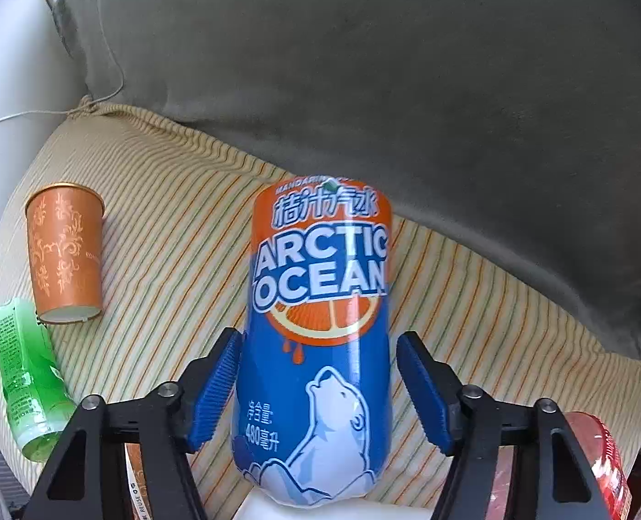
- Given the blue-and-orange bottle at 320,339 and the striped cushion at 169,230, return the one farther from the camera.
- the striped cushion
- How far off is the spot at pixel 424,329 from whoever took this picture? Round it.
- about 14 centimeters
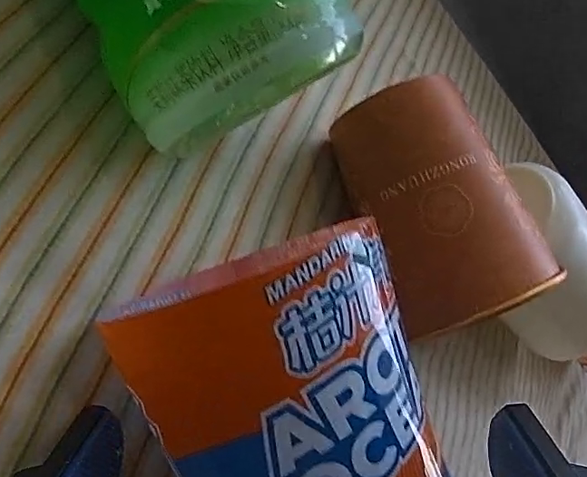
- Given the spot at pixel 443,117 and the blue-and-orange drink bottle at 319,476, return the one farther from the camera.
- the spot at pixel 443,117
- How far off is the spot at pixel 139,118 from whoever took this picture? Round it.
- about 13 centimeters
